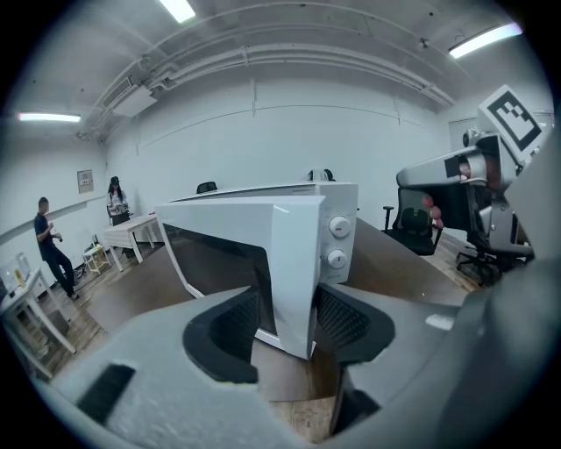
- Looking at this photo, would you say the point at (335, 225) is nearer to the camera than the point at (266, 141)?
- Yes.
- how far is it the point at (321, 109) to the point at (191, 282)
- About 2.41 m.
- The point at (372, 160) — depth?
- About 1.82 m.
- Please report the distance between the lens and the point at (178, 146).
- About 1.75 m.
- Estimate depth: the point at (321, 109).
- About 1.60 m.
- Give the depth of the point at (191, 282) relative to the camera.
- About 0.21 m.
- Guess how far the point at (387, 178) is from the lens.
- About 1.90 m.
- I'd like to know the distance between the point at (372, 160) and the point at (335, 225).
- About 2.31 m.
